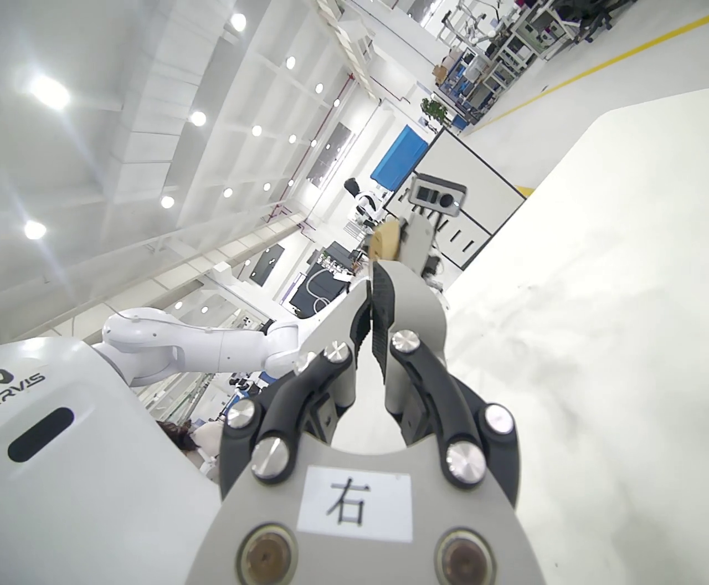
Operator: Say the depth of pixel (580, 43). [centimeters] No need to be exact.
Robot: It's about 307 cm away.
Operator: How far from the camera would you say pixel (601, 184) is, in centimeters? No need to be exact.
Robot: It's about 37 cm away.
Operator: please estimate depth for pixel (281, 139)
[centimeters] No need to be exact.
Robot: I'd estimate 500 cm.
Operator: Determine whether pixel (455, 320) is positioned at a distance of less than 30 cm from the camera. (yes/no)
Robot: no
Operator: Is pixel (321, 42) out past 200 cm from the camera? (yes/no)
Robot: yes
